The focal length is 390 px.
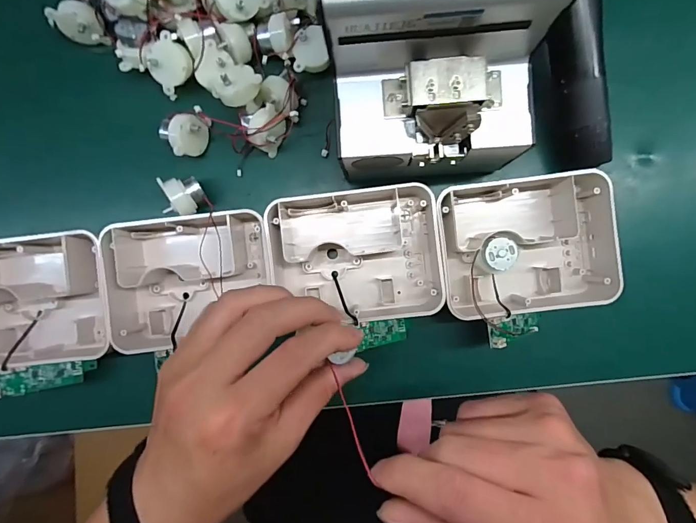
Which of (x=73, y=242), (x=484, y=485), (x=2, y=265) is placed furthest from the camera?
(x=2, y=265)

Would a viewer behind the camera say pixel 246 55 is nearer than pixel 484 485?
No

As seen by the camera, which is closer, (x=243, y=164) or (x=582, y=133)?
(x=582, y=133)

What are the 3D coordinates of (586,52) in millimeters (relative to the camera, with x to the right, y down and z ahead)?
(167, -147, 264)

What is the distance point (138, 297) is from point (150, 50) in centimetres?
19.9

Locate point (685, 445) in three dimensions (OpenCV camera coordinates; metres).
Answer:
(0.806, 0.439, 0.914)

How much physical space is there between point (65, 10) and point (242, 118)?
163 mm

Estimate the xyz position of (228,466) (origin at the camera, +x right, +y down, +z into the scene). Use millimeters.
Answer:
(-55, 95, 185)

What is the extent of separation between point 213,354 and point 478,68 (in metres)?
0.212

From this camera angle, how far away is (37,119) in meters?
0.395

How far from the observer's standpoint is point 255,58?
32.0 centimetres

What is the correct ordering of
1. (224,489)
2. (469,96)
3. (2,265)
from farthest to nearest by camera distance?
(2,265)
(469,96)
(224,489)

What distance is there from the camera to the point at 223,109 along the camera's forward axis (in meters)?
0.307

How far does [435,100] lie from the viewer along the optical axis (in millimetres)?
223

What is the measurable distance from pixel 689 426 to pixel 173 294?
1158mm

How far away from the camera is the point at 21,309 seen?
34.1cm

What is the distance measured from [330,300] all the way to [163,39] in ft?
0.789

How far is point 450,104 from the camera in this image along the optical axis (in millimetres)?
225

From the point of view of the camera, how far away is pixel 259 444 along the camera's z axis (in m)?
0.196

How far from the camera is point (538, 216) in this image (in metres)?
0.318

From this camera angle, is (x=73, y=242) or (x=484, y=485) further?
(x=73, y=242)

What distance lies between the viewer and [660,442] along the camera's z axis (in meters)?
0.948

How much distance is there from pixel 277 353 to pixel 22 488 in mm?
870
